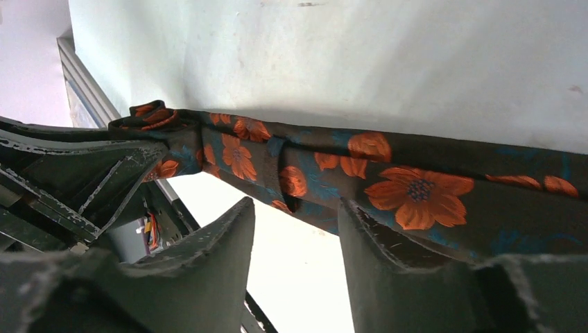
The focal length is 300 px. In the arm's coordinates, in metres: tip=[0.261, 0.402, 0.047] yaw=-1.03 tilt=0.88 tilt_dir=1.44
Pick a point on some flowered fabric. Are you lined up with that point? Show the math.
Flowered fabric: pixel (487, 199)
Going straight down, the gripper lands at: (322, 188)
Error right in the image ≈ 0.075 m
Error up in the image ≈ 0.018 m (measured in the arm's xy plane; from this camera angle, the point appears below the landing spot)
Image right, in the arm's axes = (cos(yaw), sin(yaw)) = (cos(-1.03), sin(-1.03)) = (0.515, -0.857)
Image up, in the arm's axes = (-sin(yaw), cos(yaw)) = (0.857, 0.515)
Move = error right · image right + error up · image up = 0.075 · (0.515, -0.857) + 0.018 · (0.857, 0.515) = (0.054, -0.055) m
Goal = tip + move = (0.261, 0.402) + (0.054, -0.055) = (0.315, 0.347) m
Distance to move = √(0.054² + (-0.055)²) = 0.077 m
Lined up (within 0.02 m)? 0.077 ≥ 0.02, so no
